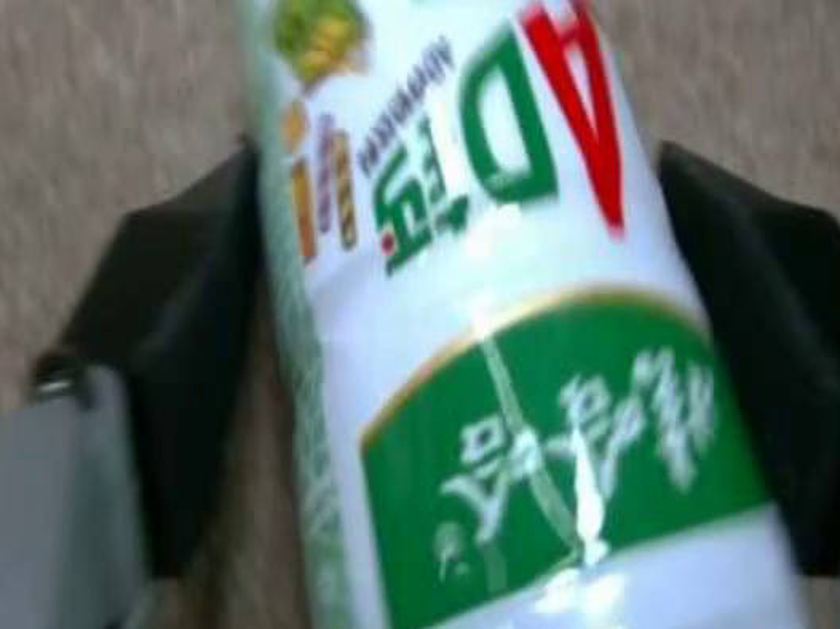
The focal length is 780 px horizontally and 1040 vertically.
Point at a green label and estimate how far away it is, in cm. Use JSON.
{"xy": [575, 438], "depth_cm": 7.8}
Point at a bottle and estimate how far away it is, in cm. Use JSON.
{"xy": [543, 526], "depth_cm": 7.5}
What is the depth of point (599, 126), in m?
0.095
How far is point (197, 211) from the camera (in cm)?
10.2
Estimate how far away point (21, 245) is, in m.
0.127
